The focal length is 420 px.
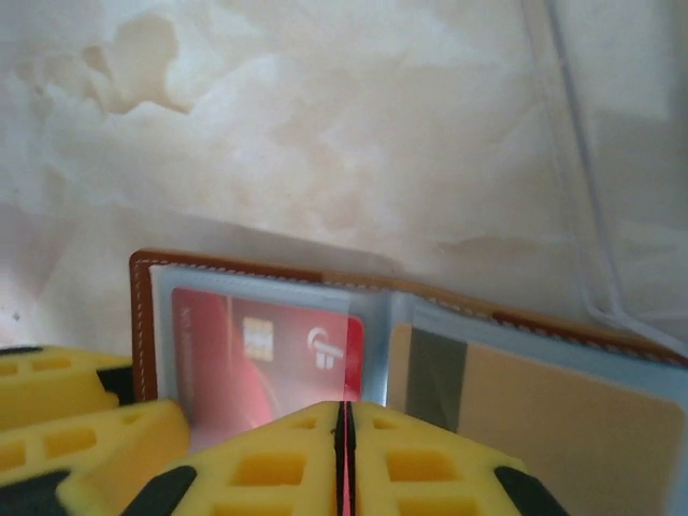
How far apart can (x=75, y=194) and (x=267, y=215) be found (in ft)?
0.268

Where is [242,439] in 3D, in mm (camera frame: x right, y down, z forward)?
(-17, 30, 72)

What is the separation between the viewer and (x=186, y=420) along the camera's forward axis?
0.120 metres

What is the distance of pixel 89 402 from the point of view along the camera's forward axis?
126 mm

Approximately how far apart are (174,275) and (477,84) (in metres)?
0.087

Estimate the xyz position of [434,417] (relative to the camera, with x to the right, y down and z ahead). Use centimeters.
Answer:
(2.0, 3.4, 9.3)

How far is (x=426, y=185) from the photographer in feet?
0.316

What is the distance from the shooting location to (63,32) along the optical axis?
134 mm

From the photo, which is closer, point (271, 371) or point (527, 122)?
point (527, 122)

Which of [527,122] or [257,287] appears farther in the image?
[257,287]

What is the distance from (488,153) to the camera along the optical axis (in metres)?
0.089

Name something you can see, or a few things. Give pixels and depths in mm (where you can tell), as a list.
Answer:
- red credit card (247,355): 110 mm
- tan card (548,426): 80 mm
- clear plastic stand (602,160)

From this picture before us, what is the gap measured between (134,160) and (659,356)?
0.477ft

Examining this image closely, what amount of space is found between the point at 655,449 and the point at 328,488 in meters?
0.058

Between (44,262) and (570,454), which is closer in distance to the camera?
(570,454)

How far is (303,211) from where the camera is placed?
0.111 meters

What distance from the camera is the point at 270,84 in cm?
10.7

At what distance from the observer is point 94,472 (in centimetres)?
8.4
